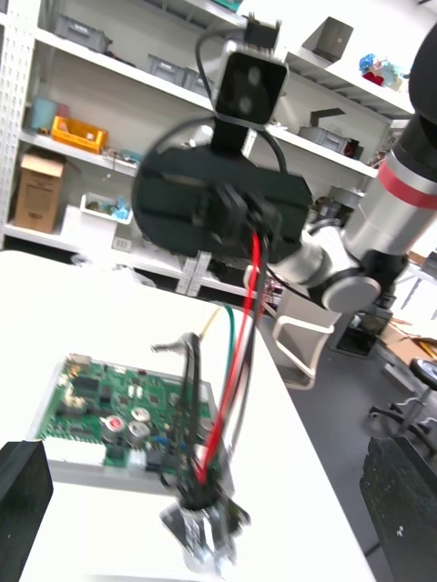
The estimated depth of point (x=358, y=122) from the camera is 2.8m.
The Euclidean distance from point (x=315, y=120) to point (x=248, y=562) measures 2.9m.
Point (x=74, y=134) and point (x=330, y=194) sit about 2.1m from each other.
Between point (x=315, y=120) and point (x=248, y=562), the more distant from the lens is point (x=315, y=120).
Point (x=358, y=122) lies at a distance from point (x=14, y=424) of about 3.1m.
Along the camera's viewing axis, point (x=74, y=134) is 2.4m out.
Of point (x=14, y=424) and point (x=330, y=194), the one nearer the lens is point (x=14, y=424).
